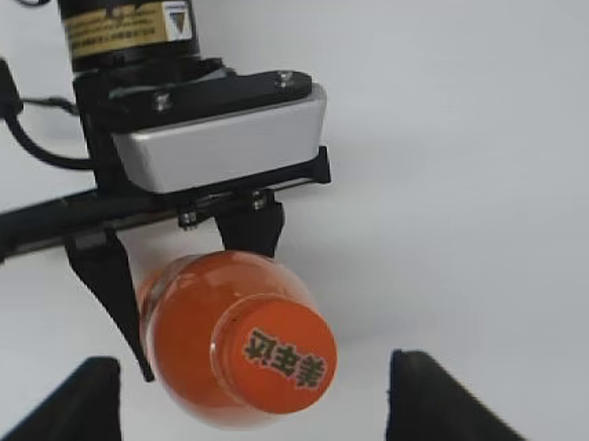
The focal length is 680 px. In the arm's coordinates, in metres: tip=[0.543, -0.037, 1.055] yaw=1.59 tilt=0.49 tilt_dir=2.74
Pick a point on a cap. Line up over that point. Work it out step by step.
Cap: pixel (276, 350)
Spot straight below the gripper: (205, 363)
Error right in the image: about 0.017 m
Error up in the image: about 0.005 m
Image right, in the arm's axes = (cos(yaw), sin(yaw)) = (cos(1.59), sin(1.59)) = (-0.019, 1.000)
Image up, in the arm's axes = (-sin(yaw), cos(yaw)) = (-1.000, -0.019)
Move = error right * image right + error up * image up = 0.017 * (-0.019, 1.000) + 0.005 * (-1.000, -0.019) = (-0.005, 0.017) m
New position = tip + move = (0.543, -0.037) + (-0.005, 0.017) = (0.538, -0.020) m
Distance to move = sqrt((-0.005)^2 + 0.017^2) = 0.018 m
Already lined up (within 0.02 m)? 0.018 < 0.02, so yes
